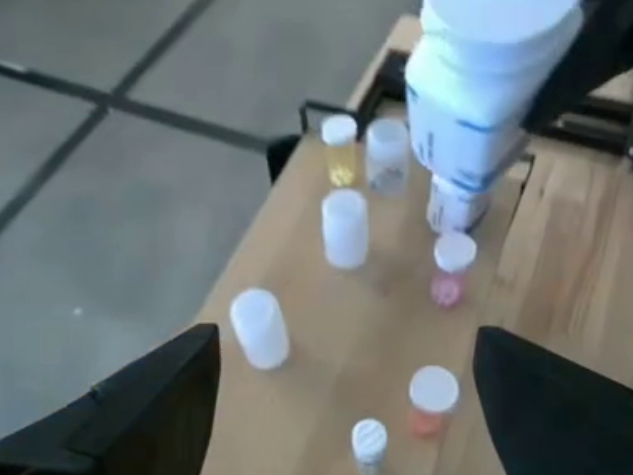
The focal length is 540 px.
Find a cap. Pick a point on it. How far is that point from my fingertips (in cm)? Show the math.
Where the fingertips would meet: pixel (359, 352), depth ≈ 11.0 cm
Cap: pixel (432, 386), depth ≈ 30.0 cm
Forward = object depth - fingertip depth = 30.0 - 11.0 = 19.0 cm
Right of the fingertips ≈ 5.9 cm
Down from the fingertips ≈ 5.2 cm
Straight-line distance = sqrt(forward^2 + right^2 + down^2) = sqrt(19.0^2 + 5.9^2 + 5.2^2) = 20.6 cm
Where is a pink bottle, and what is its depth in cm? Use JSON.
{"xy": [456, 246], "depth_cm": 34.8}
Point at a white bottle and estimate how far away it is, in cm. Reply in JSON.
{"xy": [389, 132], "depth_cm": 41.3}
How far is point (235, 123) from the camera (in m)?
1.930
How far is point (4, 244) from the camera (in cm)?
173.0
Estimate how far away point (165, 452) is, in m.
0.075
